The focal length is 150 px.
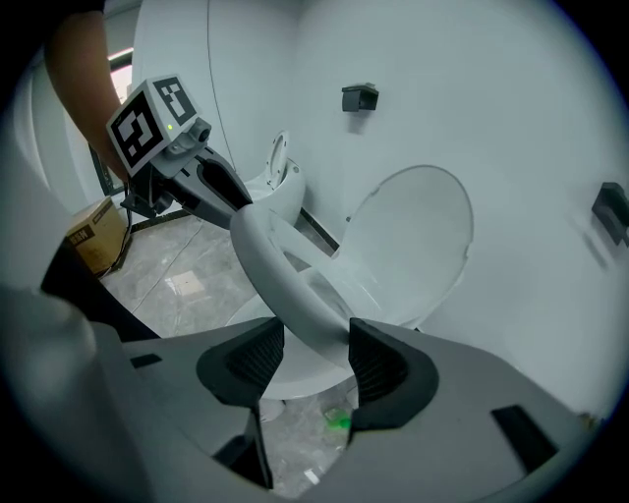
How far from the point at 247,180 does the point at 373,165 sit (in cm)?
144.7

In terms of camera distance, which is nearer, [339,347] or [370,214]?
[339,347]

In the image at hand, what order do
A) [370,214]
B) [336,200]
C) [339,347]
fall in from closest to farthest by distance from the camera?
1. [339,347]
2. [370,214]
3. [336,200]

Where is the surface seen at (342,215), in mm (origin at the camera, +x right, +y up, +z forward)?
(191, 236, 1043)

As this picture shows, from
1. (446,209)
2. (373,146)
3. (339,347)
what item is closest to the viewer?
(339,347)

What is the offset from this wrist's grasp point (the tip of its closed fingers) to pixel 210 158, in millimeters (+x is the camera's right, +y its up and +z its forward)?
(-133, 173, 51)

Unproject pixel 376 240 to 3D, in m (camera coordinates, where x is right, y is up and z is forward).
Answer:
(0.185, 0.026, 0.432)

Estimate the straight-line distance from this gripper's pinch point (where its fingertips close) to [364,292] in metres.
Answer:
0.414

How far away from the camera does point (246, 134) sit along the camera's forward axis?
1.230 metres

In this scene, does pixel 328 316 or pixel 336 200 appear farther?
pixel 336 200

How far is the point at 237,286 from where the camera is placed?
2.985 ft

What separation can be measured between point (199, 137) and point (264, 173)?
3.931 ft

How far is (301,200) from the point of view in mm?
1163

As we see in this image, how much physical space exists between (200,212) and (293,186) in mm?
960

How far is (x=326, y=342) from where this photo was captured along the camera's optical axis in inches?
3.82

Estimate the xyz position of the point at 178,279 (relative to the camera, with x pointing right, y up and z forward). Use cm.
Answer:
(-100.0, -22.5, 85.1)

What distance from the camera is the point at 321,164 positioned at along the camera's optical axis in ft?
3.464

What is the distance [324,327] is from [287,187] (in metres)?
1.034

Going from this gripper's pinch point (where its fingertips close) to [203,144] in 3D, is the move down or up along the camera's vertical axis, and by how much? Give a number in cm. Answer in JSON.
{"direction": "up", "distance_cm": 18.9}

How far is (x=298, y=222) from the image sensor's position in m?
1.518

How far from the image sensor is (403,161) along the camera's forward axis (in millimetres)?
559

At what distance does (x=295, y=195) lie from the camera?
1069 millimetres

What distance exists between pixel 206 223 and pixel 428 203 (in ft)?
5.812

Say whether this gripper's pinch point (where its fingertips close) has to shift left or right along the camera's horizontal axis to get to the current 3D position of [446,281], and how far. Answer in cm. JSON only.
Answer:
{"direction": "right", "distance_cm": 31.5}

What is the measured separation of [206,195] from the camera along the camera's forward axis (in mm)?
137

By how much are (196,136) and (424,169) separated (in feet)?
1.452

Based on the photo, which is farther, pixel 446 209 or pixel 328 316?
pixel 446 209
